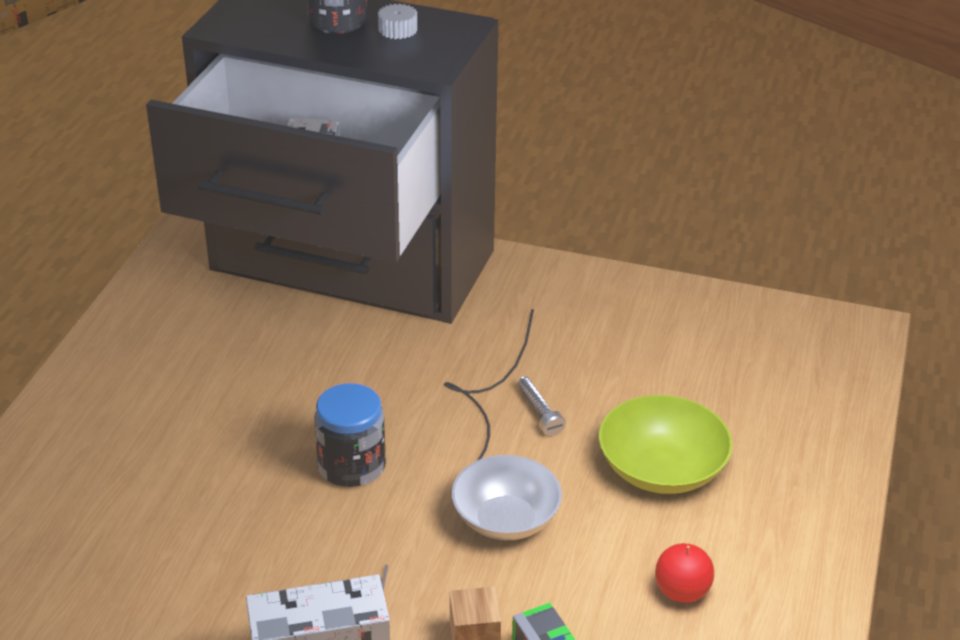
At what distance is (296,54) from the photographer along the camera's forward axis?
1.86 meters

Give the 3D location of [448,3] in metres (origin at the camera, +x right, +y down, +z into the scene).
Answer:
(-0.084, -0.841, 4.184)

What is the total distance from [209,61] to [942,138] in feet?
7.34

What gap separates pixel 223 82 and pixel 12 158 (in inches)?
69.66

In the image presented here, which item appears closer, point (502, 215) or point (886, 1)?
point (502, 215)

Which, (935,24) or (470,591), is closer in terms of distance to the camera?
(470,591)

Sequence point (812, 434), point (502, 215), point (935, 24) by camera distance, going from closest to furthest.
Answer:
1. point (812, 434)
2. point (502, 215)
3. point (935, 24)

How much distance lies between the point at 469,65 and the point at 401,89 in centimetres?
9.0

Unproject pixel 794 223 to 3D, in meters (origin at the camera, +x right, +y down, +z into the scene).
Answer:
(0.679, -0.208, 3.400)

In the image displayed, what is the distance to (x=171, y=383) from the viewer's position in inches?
76.03

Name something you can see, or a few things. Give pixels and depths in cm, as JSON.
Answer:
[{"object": "bolt", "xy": [547, 416], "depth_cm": 184.8}, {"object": "jar", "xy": [350, 435], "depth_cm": 174.1}]

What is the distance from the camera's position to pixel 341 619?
5.087ft

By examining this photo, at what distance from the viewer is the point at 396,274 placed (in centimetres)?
199.3

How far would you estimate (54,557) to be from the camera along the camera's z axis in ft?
5.59

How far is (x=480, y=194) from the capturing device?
2.03m

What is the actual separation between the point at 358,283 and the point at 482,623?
1.932 ft

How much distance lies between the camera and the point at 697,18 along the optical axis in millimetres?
4133

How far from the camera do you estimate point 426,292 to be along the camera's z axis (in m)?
2.00
